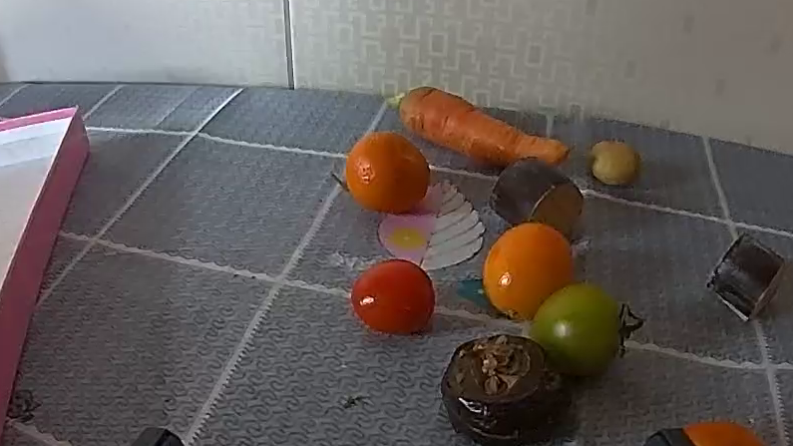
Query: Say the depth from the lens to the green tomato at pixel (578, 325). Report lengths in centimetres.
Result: approximately 21.0 cm
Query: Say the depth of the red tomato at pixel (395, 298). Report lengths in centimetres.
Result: approximately 23.0 cm
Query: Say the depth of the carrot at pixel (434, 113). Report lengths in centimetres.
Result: approximately 33.8 cm
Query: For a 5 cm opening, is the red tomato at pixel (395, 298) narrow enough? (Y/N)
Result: Y
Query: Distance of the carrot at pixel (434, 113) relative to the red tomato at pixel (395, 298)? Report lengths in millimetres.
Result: approximately 146 mm
